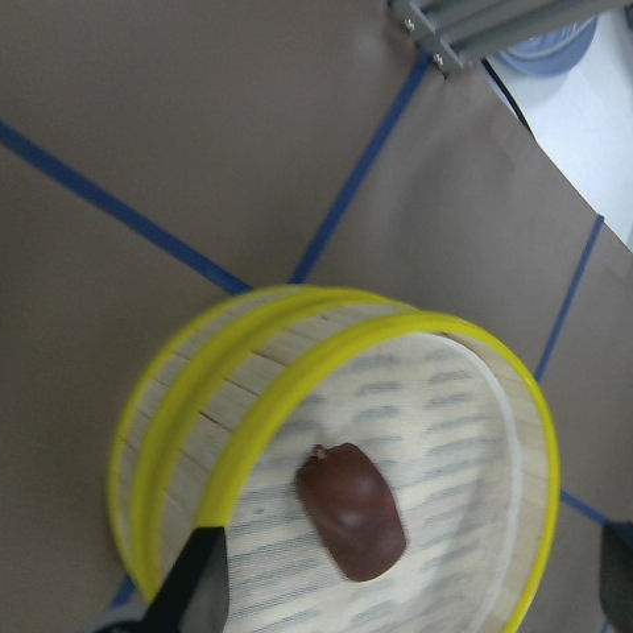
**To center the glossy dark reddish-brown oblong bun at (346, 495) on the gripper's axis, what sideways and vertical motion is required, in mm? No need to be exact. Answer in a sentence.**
Shift 20 mm left and 36 mm down.

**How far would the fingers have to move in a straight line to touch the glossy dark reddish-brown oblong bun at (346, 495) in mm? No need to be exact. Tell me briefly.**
About 123 mm straight-line.

